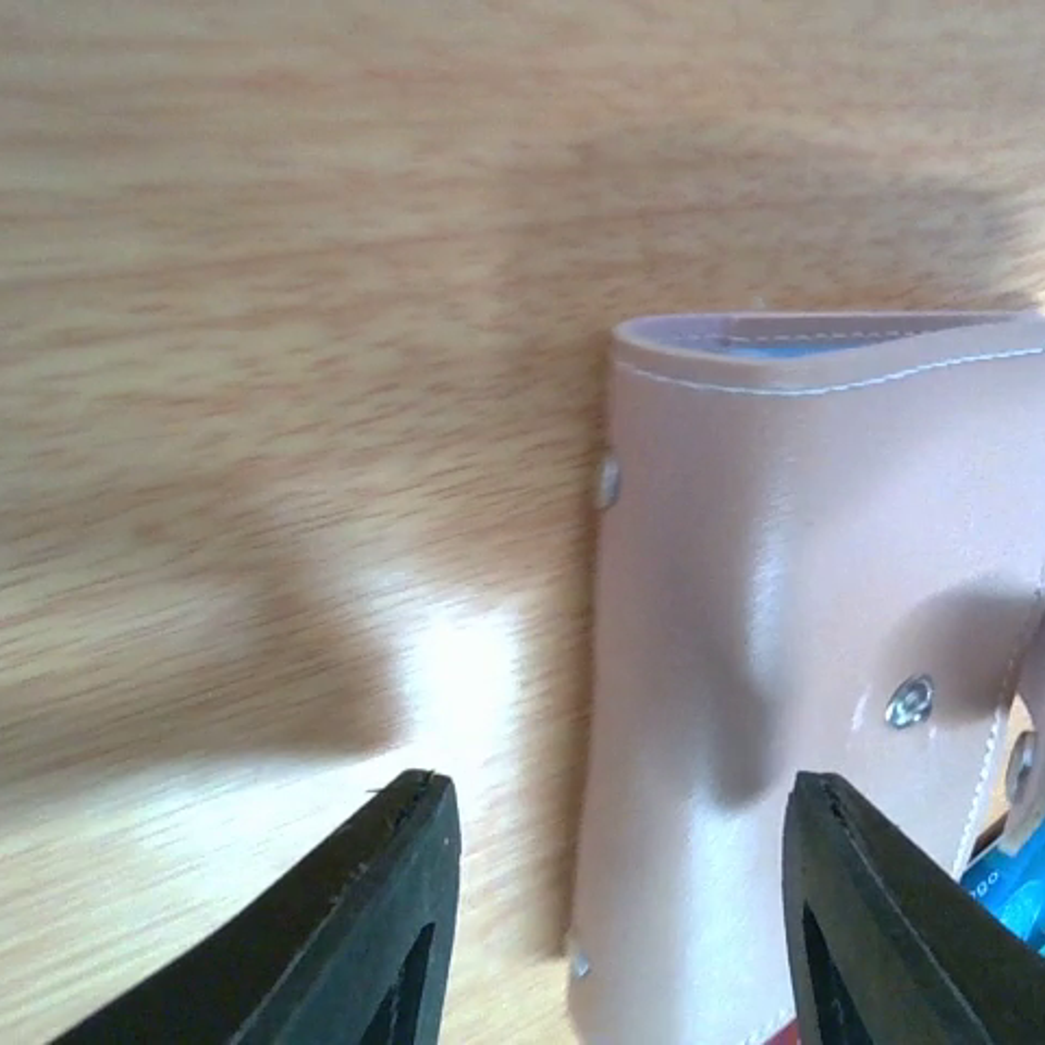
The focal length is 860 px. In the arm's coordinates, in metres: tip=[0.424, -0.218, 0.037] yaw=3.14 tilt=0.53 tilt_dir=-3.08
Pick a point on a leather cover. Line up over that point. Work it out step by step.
Leather cover: at (843, 490)
Going straight down, the gripper lands at: (541, 715)
Offset right in the image ~ 0.027 m
Offset up in the image ~ 0.034 m
Image right, in the arm's axes = (cos(yaw), sin(yaw)) = (cos(3.14), sin(3.14)) = (-1.000, 0.002)
Image up, in the arm's axes = (-sin(yaw), cos(yaw)) = (-0.002, -1.000)
Move = offset right * image right + offset up * image up = 0.027 * (-1.000, 0.002) + 0.034 * (-0.002, -1.000) = (-0.027, -0.034) m
New position = tip + move = (0.424, -0.218) + (-0.027, -0.034) = (0.397, -0.252) m
Length of the move = sqrt((-0.027)**2 + (-0.034)**2) = 0.043 m
Lined up before the move (within 0.02 m)? 0.043 >= 0.02, so no
